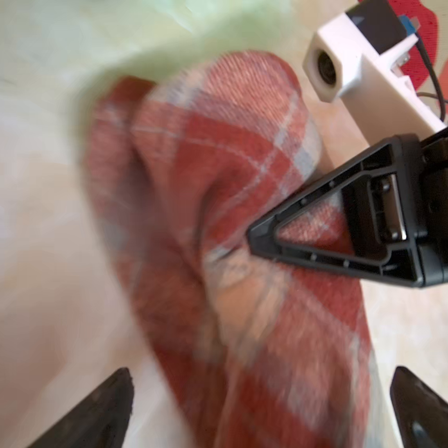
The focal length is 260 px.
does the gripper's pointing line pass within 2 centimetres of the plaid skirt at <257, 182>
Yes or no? No
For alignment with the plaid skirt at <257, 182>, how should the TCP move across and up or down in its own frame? 0.3 centimetres to the left, 5.3 centimetres up
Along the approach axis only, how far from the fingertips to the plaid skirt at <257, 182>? 5.2 centimetres
